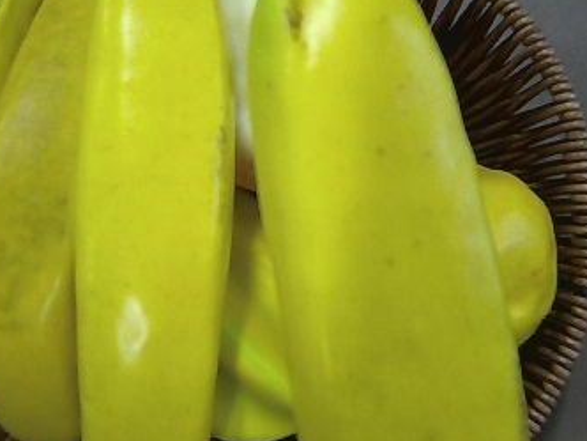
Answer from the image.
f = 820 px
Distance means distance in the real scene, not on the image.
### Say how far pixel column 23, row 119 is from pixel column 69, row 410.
Straight line: 8.4 centimeters.

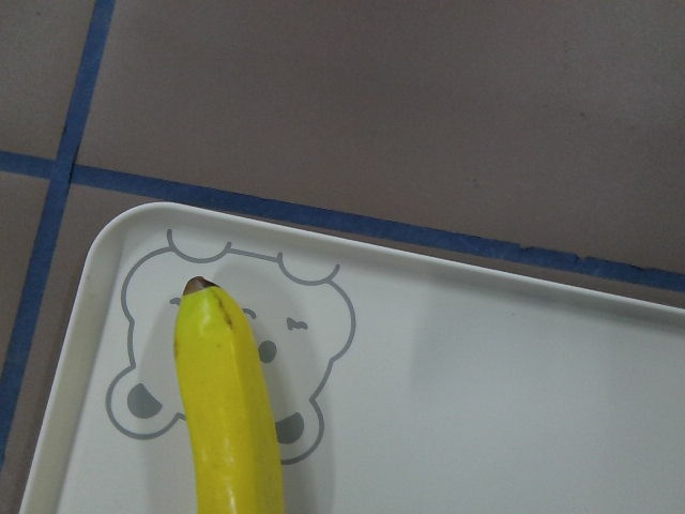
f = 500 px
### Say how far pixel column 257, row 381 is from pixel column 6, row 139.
Straight line: 17.3 centimeters.

